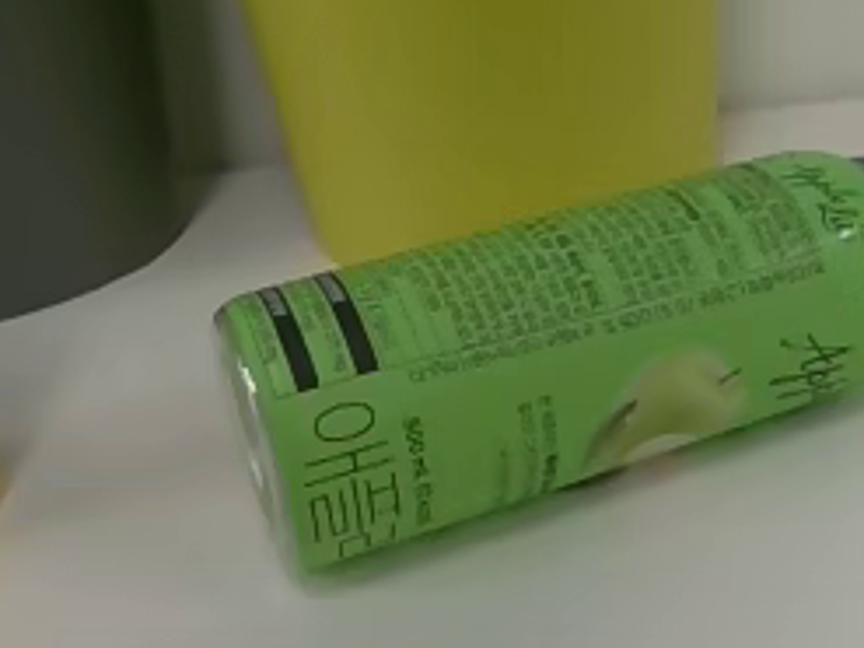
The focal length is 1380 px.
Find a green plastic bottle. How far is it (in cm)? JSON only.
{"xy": [613, 359], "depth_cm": 30.6}
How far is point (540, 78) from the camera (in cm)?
44.8
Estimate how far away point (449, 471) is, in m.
0.298
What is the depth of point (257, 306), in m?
0.299
